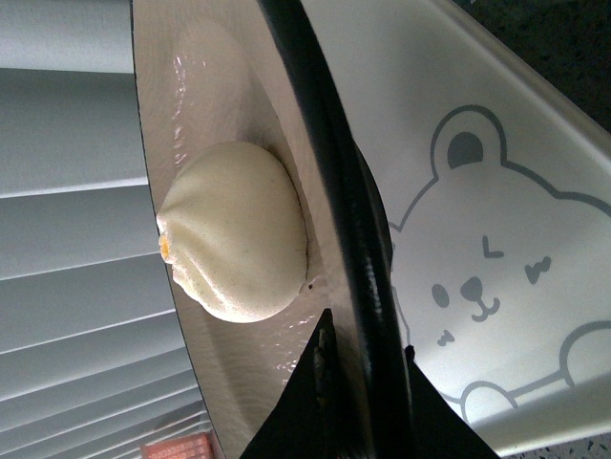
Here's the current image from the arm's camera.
spatial distance the bun at (240, 232) to the surface at (300, 262): 0.9 inches
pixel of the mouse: mouse not visible
